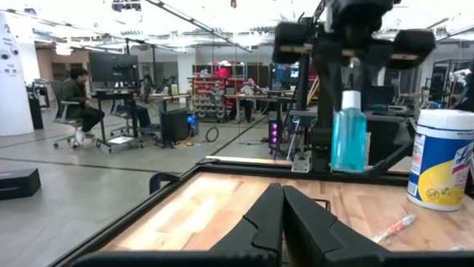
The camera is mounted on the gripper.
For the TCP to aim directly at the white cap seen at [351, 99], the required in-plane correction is 3.7 inches right and 0.2 inches up.
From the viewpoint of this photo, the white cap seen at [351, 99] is 11.7 inches away.
